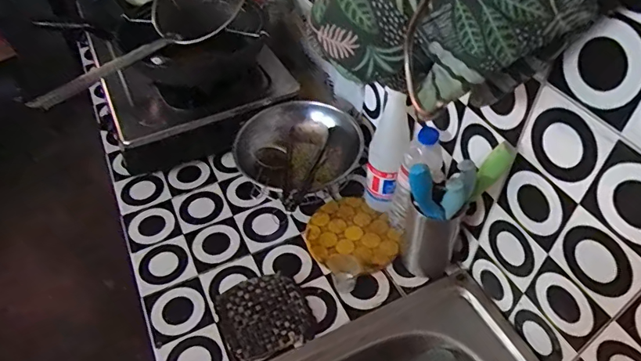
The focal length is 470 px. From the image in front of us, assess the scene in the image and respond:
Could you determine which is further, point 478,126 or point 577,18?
point 478,126

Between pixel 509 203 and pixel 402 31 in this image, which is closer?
pixel 402 31

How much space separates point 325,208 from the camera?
35.03 inches

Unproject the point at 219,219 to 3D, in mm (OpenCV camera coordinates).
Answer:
(-193, 75, 885)

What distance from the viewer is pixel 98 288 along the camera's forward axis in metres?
1.653

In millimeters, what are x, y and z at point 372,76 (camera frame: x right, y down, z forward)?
(54, -109, 488)

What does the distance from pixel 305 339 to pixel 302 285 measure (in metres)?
0.100

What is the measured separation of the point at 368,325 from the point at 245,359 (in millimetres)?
196

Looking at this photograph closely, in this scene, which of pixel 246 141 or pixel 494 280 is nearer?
pixel 494 280

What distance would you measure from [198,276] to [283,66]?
56.5 cm

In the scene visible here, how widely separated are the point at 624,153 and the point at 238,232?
2.021 ft

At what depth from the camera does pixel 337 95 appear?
1.040 metres

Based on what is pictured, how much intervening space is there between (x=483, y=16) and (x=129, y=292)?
158.1cm

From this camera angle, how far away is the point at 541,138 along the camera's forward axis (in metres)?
0.549

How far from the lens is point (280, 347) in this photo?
0.709m

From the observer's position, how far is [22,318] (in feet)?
5.376

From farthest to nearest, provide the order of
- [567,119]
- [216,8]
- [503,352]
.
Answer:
[216,8]
[503,352]
[567,119]

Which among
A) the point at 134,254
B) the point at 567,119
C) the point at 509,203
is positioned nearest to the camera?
the point at 567,119

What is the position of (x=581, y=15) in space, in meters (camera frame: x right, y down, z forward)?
(0.223, -0.141, 0.403)

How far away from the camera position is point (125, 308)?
163.7 cm

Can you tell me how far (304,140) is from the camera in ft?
3.157

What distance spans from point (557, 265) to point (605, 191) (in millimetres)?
142

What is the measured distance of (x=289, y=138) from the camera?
0.955 metres
